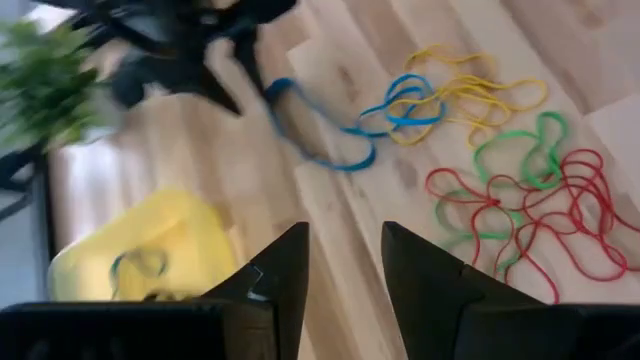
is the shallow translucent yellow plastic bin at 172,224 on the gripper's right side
no

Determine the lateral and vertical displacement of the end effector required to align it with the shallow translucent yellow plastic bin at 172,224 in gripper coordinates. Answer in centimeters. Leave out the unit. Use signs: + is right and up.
[-19.5, -12.8]

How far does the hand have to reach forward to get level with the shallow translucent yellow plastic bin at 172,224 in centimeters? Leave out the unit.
25.7

